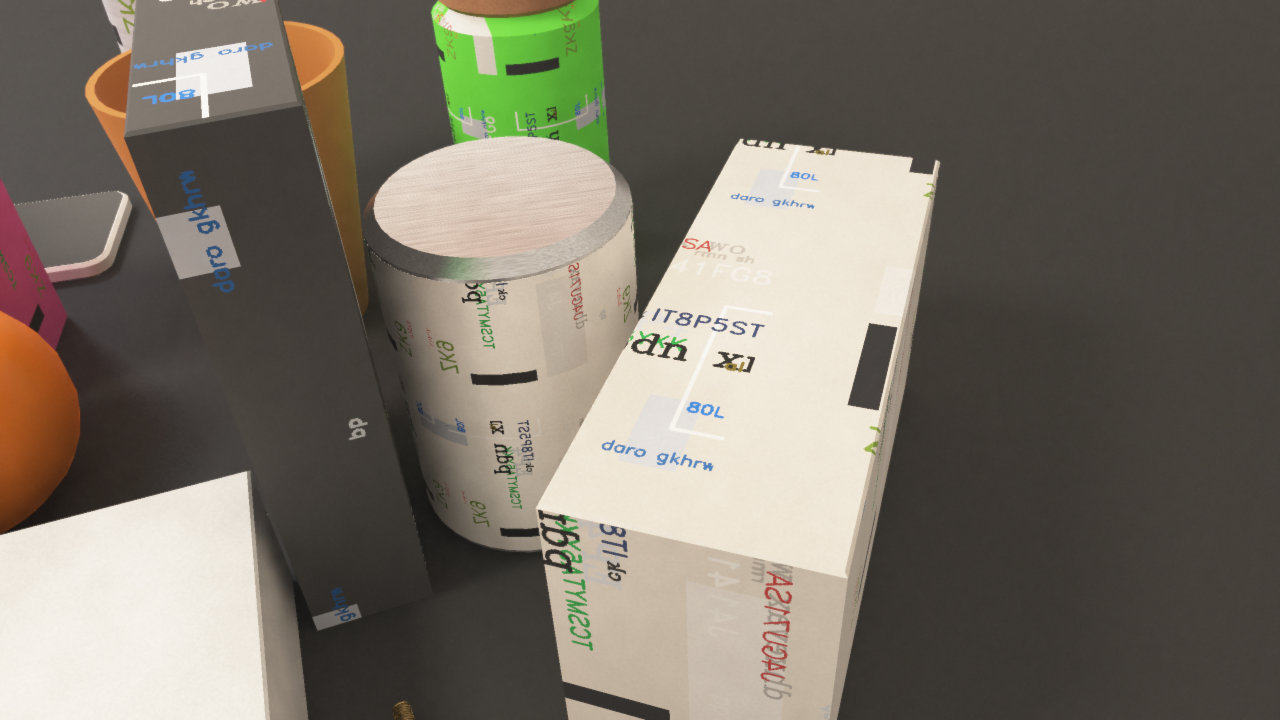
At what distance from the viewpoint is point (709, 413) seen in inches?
9.06

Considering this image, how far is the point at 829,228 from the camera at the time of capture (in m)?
0.289

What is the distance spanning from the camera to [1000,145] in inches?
20.38

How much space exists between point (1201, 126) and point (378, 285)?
44.8 centimetres

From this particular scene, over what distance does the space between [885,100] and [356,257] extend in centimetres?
31.1

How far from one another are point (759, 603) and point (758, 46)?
49.2cm

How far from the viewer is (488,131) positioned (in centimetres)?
38.7

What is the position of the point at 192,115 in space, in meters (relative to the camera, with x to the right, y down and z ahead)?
(-0.090, -0.049, 0.206)

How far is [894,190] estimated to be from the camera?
0.304 m

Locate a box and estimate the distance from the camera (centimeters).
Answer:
(743, 448), 22.1 centimeters

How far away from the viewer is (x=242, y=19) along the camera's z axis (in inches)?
9.78

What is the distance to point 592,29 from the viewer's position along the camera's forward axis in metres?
0.380

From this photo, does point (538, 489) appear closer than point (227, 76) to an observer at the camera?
No

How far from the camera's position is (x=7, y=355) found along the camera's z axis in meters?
0.311

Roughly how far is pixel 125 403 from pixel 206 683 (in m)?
0.191

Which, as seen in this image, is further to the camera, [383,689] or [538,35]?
[538,35]

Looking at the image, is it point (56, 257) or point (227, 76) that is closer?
point (227, 76)

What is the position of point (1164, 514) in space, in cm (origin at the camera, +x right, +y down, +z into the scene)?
(16.6, 4.9, 32.2)
